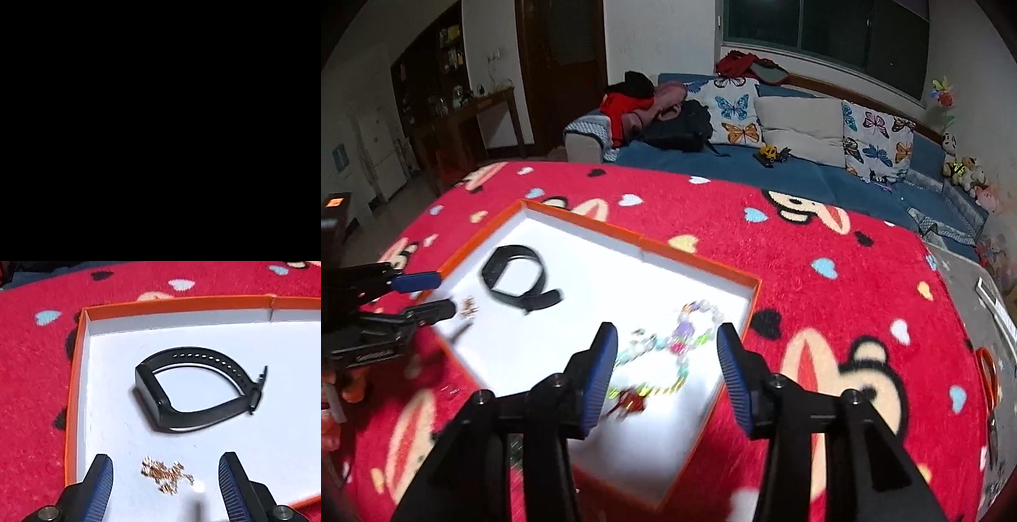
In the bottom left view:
In the comparison between the orange-rimmed white tray at (210, 302) and the black wristband at (197, 389), the closer to the camera is the black wristband.
In this image, the depth of pixel (152, 274) is roughly 347 mm.
The depth of pixel (239, 368) is 200 mm.
The camera is separated from pixel (170, 284) by 324 mm.
